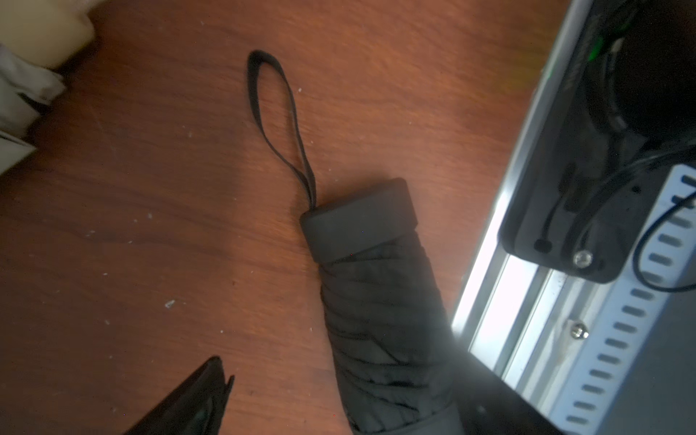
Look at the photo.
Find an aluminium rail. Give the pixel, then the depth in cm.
[485, 300], 14.9 cm
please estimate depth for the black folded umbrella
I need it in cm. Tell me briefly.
Around 11.7 cm.
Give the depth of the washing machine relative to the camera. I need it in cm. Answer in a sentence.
I can't answer that: there isn't a washing machine in the photo.
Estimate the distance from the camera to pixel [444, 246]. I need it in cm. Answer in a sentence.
I'd estimate 14.0 cm.
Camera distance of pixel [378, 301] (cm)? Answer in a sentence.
It's 11.7 cm away.
